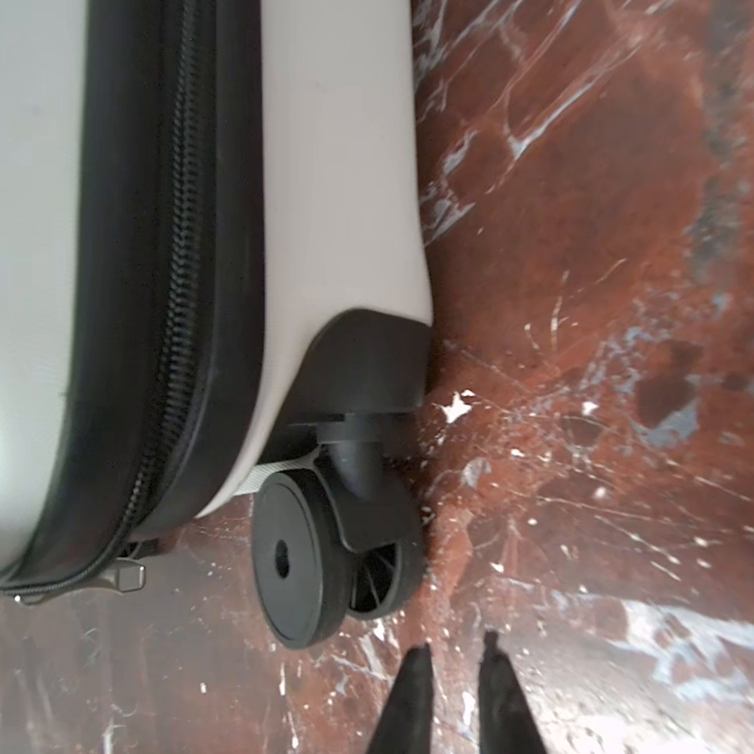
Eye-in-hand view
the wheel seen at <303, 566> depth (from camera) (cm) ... 17.0
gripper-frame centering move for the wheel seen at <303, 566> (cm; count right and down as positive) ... -4.6, 4.0
